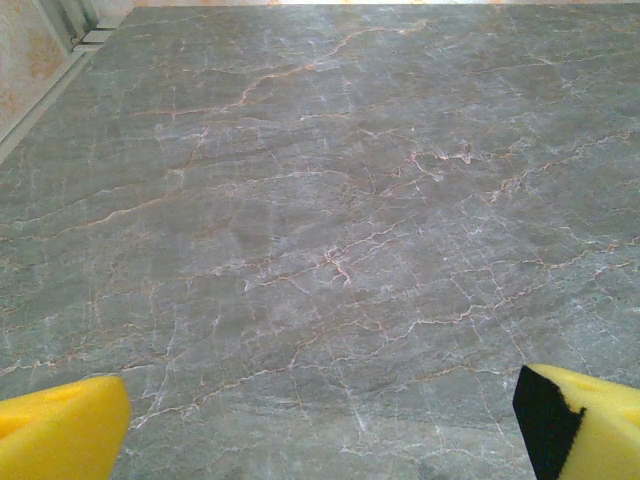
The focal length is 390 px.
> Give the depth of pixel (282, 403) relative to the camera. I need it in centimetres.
About 15.6cm.
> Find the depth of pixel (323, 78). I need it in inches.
About 11.8in.
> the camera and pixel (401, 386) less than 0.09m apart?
No.
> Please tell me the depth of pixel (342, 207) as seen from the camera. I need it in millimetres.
About 218mm.
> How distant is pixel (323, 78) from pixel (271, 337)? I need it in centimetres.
About 21.0cm.
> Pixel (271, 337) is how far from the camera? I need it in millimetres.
About 174mm.
